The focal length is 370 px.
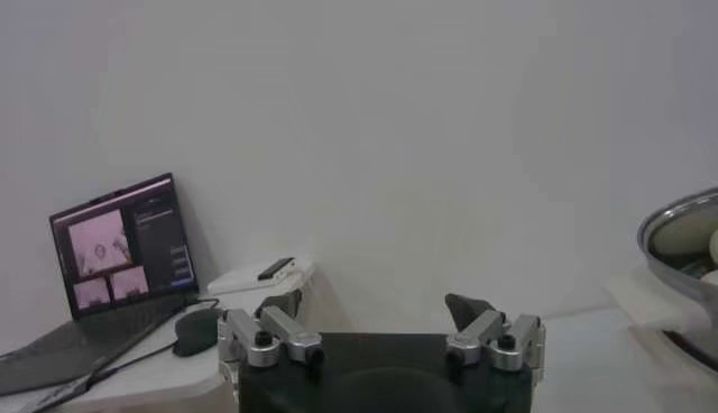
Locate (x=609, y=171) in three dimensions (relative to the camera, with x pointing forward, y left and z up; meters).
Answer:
(0.574, -0.390, 0.058)

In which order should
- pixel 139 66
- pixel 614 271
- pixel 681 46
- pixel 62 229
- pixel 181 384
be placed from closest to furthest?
pixel 181 384 → pixel 681 46 → pixel 614 271 → pixel 139 66 → pixel 62 229

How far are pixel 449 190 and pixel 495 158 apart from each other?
91mm

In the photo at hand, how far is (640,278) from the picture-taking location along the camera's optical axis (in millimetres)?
338

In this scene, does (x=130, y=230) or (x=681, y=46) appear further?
(x=130, y=230)

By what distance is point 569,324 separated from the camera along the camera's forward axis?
0.605m

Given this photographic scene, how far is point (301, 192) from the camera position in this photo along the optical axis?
2.324ft

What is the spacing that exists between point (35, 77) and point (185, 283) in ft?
1.848

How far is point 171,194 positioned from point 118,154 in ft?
0.542

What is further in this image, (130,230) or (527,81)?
(130,230)

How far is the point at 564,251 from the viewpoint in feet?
2.021

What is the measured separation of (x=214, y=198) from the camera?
75.6 cm

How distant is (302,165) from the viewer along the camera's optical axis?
0.697 metres

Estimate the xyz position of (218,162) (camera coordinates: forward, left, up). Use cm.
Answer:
(73.8, 28.6, 9.3)

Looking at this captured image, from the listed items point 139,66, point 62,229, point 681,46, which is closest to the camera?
point 681,46

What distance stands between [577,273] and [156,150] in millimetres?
838

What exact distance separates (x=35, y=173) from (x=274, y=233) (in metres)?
0.616

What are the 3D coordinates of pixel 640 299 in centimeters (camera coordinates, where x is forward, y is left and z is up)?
(31.5, -24.1, -7.8)

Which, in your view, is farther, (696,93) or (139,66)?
(139,66)

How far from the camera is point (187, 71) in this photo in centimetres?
71.1

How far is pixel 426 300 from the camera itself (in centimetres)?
69.2

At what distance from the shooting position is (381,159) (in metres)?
0.658

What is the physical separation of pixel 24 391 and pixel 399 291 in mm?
600
